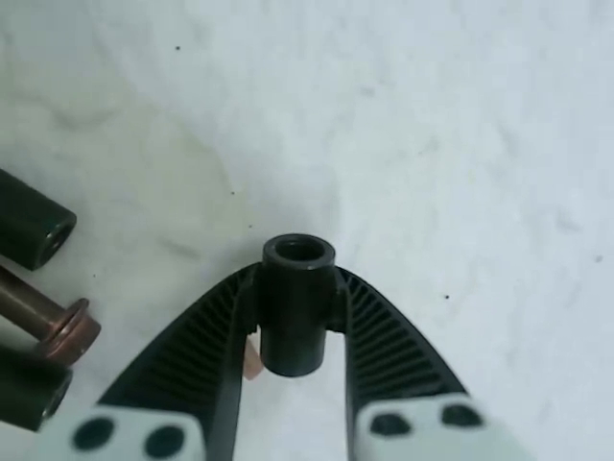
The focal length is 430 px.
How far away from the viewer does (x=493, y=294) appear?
0.142 m

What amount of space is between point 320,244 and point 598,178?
0.092 m

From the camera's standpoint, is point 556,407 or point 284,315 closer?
point 284,315

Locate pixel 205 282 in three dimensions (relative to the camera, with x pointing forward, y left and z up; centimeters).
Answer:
(13.5, 3.5, -1.6)

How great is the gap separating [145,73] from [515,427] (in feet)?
0.544

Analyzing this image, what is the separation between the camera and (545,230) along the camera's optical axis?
140 millimetres

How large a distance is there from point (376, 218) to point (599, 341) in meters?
0.089

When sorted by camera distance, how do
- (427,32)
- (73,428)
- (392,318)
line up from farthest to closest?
1. (427,32)
2. (392,318)
3. (73,428)

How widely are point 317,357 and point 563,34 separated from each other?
12.0 cm

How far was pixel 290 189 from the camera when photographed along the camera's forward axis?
0.132 metres

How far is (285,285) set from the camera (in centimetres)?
11.2

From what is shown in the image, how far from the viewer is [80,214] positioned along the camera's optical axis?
0.421 ft

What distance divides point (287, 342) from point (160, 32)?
0.307 ft

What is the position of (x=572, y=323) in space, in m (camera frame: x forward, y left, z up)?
(0.146, -0.086, -0.031)

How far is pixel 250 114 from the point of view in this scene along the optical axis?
0.418 ft

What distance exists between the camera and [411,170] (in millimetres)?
134

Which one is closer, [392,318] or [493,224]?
[392,318]

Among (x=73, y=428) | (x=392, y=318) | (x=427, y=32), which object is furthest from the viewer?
(x=427, y=32)

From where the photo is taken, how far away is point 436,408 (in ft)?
0.258

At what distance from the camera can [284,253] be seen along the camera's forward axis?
0.122 m

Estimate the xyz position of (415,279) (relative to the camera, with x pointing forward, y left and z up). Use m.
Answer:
(0.140, -0.032, -0.016)

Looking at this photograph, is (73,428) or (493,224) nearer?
(73,428)
